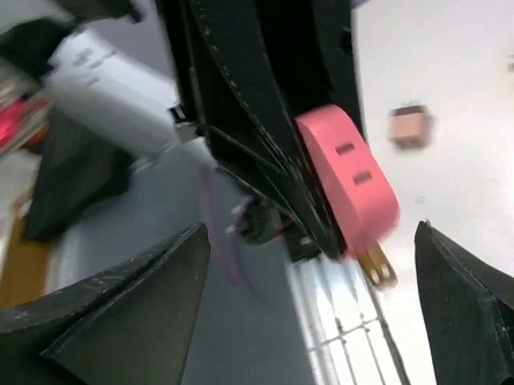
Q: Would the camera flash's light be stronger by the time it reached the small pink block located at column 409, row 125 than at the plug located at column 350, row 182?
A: No
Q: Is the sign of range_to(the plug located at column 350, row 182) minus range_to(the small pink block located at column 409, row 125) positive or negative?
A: Negative
